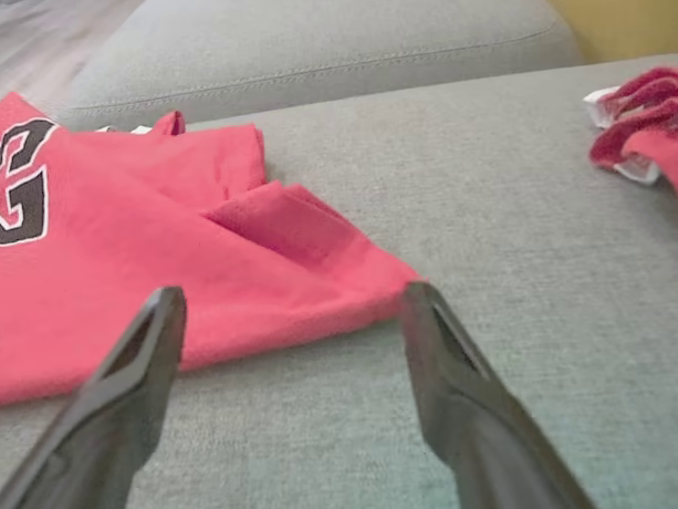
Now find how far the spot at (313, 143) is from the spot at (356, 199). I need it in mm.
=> 70
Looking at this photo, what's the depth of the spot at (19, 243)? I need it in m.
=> 0.224
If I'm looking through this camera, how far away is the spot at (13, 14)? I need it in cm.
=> 287.6
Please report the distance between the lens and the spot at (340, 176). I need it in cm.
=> 24.9
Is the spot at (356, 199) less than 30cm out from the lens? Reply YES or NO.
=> YES
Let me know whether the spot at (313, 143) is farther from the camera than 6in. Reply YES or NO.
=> YES
